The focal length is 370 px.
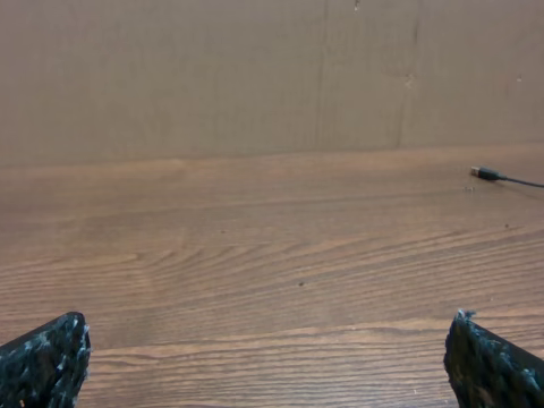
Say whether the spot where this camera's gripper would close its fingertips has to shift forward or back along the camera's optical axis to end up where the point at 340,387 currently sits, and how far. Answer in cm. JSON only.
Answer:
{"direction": "forward", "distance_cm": 16.4}

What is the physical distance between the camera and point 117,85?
550 mm

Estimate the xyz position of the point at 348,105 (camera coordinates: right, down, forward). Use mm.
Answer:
(125, -161, 604)

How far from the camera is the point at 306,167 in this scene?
578 millimetres

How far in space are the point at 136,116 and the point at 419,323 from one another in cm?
49.0

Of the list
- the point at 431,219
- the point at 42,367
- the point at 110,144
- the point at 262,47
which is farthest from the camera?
the point at 110,144

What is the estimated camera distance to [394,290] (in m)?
0.342

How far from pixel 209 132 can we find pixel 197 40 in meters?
0.138

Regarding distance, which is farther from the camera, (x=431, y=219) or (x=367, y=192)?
(x=367, y=192)

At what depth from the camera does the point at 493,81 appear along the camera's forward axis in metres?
0.610

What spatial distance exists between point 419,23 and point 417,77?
8.1 centimetres

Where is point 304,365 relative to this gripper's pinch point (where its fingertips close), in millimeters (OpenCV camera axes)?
(25, 87, 180)

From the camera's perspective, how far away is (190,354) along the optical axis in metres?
0.285

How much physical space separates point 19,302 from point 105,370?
0.126 metres

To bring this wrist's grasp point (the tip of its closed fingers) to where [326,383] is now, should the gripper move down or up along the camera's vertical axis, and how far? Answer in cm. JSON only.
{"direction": "down", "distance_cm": 9.5}

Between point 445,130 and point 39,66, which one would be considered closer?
point 39,66

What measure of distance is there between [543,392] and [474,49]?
65.1cm

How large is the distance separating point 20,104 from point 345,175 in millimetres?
496

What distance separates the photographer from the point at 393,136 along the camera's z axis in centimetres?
63.8

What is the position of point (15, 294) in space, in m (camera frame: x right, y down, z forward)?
(-0.240, 0.084, 0.341)

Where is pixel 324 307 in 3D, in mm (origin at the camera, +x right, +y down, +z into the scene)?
(46, 91, 324)

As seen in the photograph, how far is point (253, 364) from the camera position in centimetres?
27.6

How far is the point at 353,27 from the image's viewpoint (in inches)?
21.60

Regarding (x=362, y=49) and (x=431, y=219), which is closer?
(x=431, y=219)

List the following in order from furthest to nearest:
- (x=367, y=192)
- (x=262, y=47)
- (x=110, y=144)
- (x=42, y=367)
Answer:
(x=110, y=144) > (x=262, y=47) > (x=367, y=192) > (x=42, y=367)

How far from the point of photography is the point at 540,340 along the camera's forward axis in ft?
0.958

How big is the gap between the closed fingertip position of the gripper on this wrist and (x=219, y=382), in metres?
0.197
